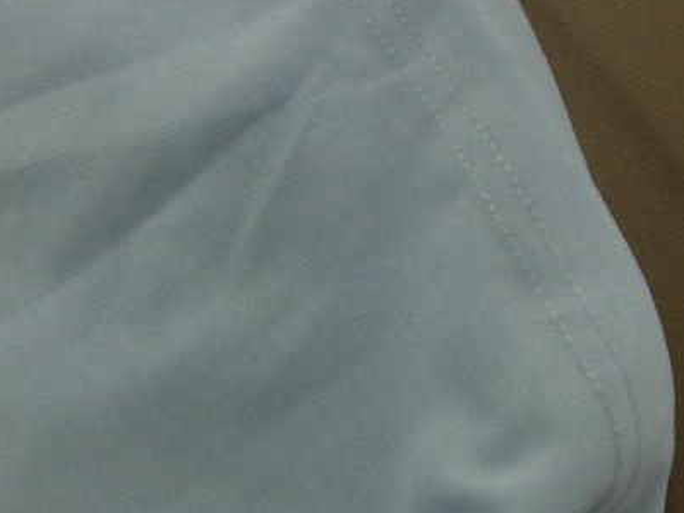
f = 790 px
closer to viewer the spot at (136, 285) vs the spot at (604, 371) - The spot at (604, 371).
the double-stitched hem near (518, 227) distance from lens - 6.4 in.
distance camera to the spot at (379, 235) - 6.7 in.
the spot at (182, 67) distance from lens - 7.0 in.
